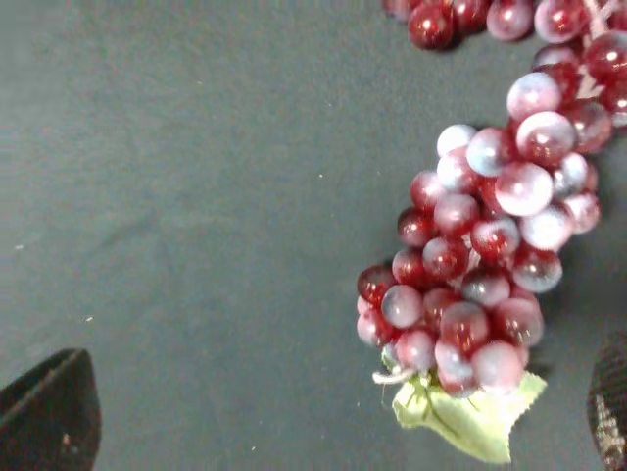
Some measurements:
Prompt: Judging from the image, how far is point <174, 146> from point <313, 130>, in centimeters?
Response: 6.9 cm

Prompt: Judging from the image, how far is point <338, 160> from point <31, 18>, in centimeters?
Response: 15.7 cm

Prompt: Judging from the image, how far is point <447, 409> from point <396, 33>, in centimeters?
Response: 17.4 cm

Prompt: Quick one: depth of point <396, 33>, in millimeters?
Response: I'd estimate 268 mm.

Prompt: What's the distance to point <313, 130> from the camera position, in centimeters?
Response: About 28.3 cm from the camera.

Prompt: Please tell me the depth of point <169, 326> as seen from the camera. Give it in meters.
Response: It's roughly 0.315 m from the lens.

